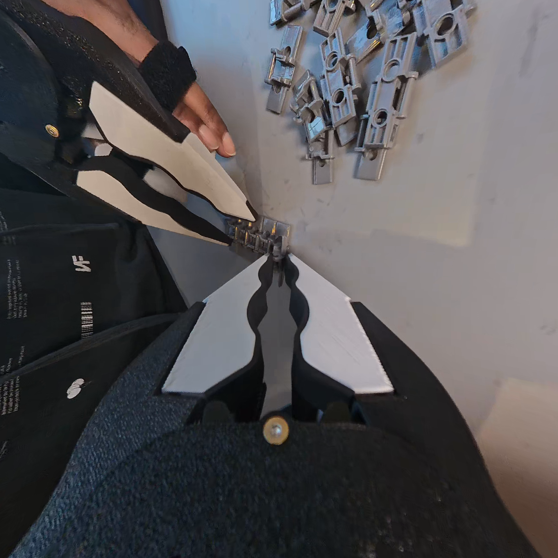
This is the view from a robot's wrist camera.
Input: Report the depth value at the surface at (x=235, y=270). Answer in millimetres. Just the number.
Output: 210
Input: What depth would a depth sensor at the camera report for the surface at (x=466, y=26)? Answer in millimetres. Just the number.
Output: 80
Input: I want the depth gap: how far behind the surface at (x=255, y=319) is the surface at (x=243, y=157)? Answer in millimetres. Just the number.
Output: 67
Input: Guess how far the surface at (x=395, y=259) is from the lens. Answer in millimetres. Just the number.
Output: 120
